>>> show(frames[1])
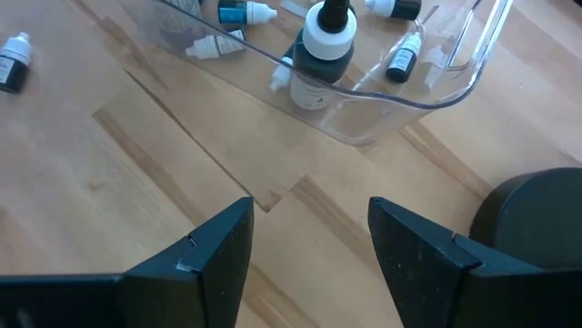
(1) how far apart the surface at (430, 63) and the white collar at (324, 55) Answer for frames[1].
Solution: roughly 6.0 inches
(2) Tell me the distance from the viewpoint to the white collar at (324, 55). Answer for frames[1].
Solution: roughly 6.5 inches
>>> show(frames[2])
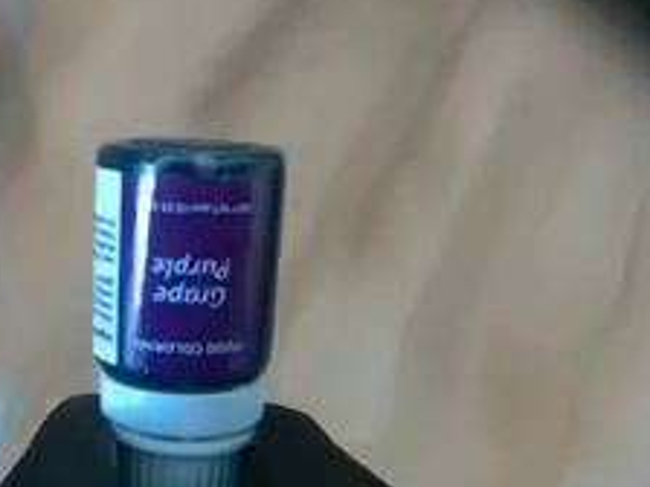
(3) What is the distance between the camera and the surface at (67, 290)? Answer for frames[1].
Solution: roughly 1.3 inches
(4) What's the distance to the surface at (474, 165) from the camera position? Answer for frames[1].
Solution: roughly 9.8 inches
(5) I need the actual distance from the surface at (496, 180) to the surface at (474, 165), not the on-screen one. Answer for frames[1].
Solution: roughly 0.9 inches
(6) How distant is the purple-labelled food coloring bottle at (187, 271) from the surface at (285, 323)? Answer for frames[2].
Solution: roughly 11.5 inches
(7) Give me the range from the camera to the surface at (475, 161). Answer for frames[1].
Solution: roughly 9.8 inches
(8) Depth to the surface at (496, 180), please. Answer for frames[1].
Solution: roughly 9.7 inches
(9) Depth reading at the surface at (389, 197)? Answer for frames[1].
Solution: roughly 9.4 inches
